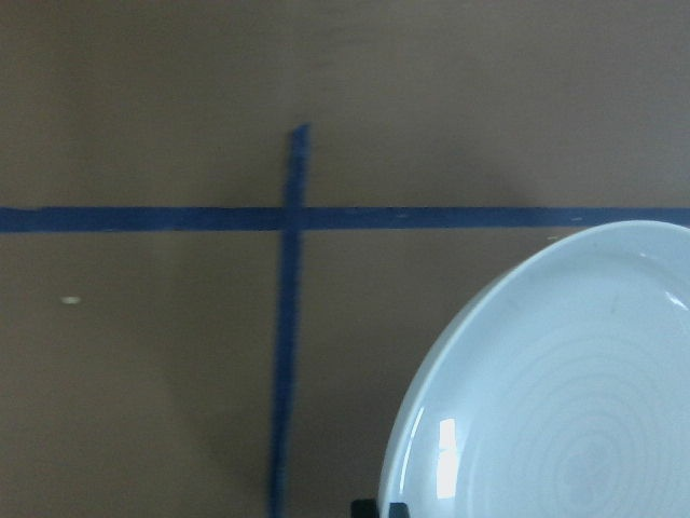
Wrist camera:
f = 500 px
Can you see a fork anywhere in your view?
No, there isn't one.
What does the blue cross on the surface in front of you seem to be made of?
It looks like strips of blue tape.
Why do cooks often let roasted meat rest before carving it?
Resting helps the meat hold on to its juices when it is cut.
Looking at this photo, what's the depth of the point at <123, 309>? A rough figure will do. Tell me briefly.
Depth: 20 cm.
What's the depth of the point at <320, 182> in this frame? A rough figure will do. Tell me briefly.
Roughly 21 cm.
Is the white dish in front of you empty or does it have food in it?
It looks empty.
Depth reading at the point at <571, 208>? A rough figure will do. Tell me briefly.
25 cm, roughly.
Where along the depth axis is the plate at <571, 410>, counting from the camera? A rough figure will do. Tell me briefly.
19 cm.
